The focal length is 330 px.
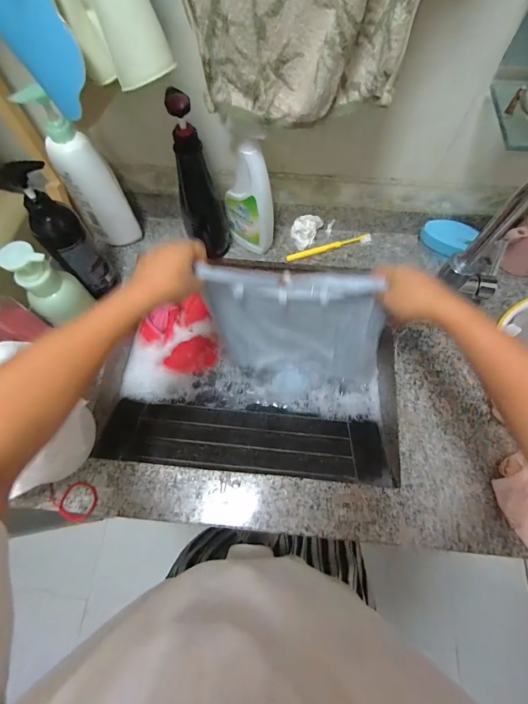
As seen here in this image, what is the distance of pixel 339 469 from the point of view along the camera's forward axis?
557 millimetres

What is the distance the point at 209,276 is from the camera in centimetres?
42.0

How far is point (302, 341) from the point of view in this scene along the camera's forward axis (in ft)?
1.94

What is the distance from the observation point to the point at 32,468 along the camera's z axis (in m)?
0.36

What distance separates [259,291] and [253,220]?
8.41 inches

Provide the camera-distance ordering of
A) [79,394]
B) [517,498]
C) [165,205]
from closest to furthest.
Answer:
[79,394], [517,498], [165,205]

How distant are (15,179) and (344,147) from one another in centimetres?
46.0

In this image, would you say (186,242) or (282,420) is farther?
(282,420)

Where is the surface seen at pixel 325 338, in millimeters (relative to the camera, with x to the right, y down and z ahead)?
(107, -23, 580)

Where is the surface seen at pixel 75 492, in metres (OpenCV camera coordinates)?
(-0.277, 0.206, 0.493)

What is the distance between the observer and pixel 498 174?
1.811ft

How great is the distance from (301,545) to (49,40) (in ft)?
2.28

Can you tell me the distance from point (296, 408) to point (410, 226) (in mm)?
423

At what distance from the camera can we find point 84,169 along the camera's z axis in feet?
1.73

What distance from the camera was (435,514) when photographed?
1.600 ft

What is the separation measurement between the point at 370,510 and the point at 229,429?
0.852ft

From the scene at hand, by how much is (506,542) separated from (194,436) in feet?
1.62

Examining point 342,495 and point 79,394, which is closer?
point 79,394

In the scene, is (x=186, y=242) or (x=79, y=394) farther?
(x=186, y=242)

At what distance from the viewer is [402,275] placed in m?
0.38

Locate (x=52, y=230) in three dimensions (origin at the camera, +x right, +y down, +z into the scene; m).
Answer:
(-0.304, -0.175, 0.482)

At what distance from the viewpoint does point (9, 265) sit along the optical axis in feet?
1.38

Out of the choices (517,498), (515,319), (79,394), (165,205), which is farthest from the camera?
(165,205)
